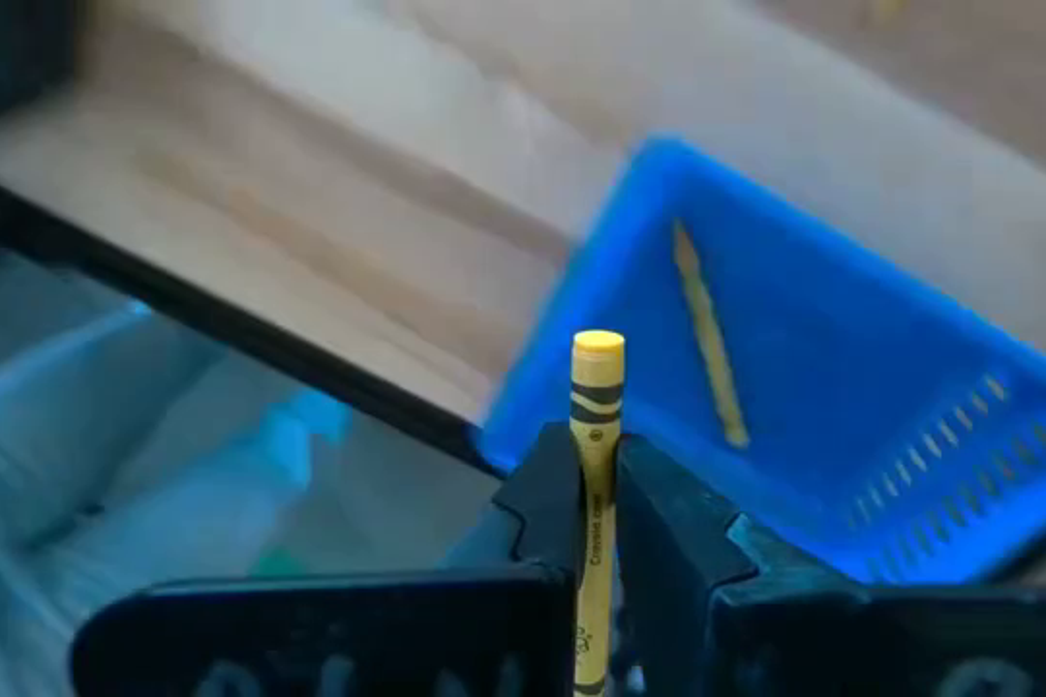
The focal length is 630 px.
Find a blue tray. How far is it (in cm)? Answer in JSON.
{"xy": [926, 405], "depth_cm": 21.8}
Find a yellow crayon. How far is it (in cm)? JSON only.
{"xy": [595, 419], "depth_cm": 9.7}
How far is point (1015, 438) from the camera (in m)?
0.196
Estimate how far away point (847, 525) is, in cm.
24.5
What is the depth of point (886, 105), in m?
0.187
